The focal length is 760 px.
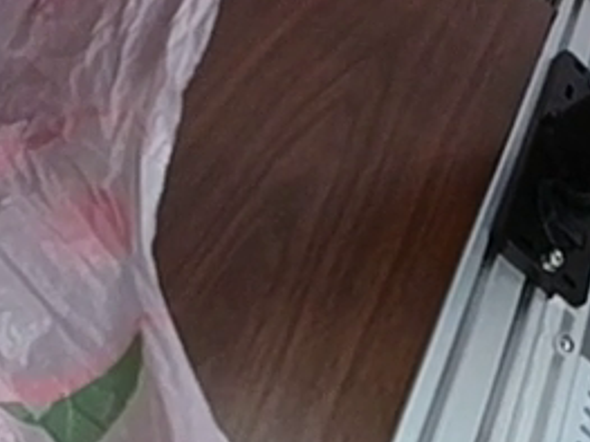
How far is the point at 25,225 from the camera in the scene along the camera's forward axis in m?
0.254

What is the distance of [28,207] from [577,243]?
297 millimetres

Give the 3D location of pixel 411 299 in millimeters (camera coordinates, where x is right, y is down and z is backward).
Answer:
(54, 36, -345)

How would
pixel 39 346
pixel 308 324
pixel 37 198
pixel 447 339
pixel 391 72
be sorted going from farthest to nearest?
pixel 391 72 > pixel 447 339 > pixel 308 324 > pixel 37 198 > pixel 39 346

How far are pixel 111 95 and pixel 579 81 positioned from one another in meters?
0.347

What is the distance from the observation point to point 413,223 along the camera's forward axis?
0.367 metres

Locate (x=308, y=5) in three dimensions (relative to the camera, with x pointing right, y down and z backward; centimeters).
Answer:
(0.5, -11.6, -39.7)

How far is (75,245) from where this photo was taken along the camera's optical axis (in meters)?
0.259

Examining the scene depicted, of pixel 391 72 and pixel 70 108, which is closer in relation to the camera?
pixel 70 108

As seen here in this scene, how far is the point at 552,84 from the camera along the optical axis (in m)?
0.472

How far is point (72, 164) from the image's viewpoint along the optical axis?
27.0 cm

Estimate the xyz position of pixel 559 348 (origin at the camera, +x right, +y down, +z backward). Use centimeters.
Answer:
(14.1, 6.7, -38.0)

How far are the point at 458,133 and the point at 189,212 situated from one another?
176 millimetres

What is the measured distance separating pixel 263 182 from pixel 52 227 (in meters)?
0.104

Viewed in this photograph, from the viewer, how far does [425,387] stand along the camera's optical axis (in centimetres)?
32.7

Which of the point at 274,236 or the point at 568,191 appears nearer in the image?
the point at 274,236

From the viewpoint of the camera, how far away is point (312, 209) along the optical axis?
340mm

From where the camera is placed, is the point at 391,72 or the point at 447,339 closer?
the point at 447,339

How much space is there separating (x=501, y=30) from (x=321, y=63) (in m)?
0.164

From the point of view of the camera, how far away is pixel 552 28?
52.2cm

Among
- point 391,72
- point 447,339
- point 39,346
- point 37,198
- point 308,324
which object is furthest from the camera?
point 391,72

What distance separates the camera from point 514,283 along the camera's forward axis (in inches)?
15.13

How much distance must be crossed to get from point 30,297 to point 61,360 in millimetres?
24
